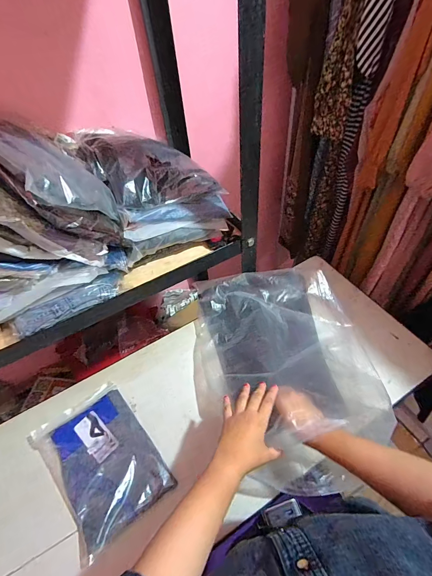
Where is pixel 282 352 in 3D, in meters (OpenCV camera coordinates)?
(0.154, 0.150, 0.700)

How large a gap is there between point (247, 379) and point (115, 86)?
2.654 feet

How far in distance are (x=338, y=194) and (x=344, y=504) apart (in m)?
0.89

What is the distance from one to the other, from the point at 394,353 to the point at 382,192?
0.43 meters

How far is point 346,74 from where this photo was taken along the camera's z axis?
741 millimetres

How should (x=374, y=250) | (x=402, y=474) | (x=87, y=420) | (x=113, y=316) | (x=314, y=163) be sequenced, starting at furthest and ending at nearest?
1. (x=113, y=316)
2. (x=314, y=163)
3. (x=374, y=250)
4. (x=87, y=420)
5. (x=402, y=474)

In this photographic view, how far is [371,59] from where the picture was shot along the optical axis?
27.19 inches

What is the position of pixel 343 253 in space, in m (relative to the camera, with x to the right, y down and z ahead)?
(0.436, -0.118, 1.043)

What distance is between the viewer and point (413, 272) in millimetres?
888

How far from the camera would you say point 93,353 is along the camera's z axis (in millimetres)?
1175

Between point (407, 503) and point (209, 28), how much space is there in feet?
3.08

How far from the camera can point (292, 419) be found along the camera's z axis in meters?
0.51

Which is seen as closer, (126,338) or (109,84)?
(109,84)

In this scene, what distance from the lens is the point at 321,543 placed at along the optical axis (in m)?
0.30

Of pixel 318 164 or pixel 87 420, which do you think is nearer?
pixel 87 420

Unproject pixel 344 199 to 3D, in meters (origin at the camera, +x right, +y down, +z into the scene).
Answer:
(0.439, -0.304, 1.037)

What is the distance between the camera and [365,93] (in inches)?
31.32

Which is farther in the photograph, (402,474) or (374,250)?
(374,250)

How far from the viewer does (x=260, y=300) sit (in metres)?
0.84

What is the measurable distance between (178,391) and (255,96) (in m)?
0.65

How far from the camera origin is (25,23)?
30.09 inches

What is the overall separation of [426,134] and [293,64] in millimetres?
423

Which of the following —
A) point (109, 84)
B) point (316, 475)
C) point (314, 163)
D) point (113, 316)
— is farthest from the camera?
point (113, 316)
